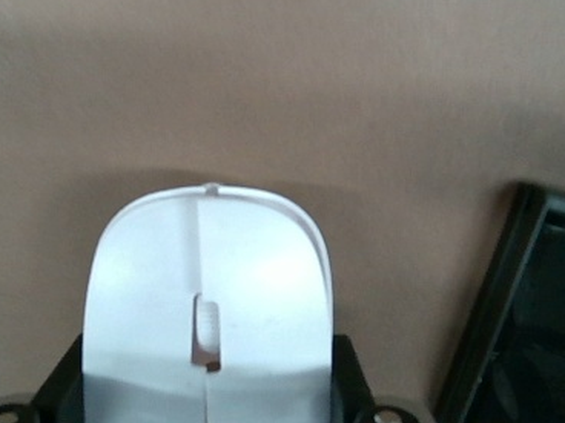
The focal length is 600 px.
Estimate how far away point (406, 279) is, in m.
0.17
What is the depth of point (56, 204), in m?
0.16
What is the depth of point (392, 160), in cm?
16.0
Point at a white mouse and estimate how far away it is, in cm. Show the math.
Position in the image: (206, 347)
Opposite edges: (83, 353), (330, 353)
Size in the image = 330 − 83 = 247 px
True size ≈ 5.5 cm
Distance from the camera = focal length × true size ÷ size in the image = 600 × 5.5 ÷ 247 = 13.4 cm
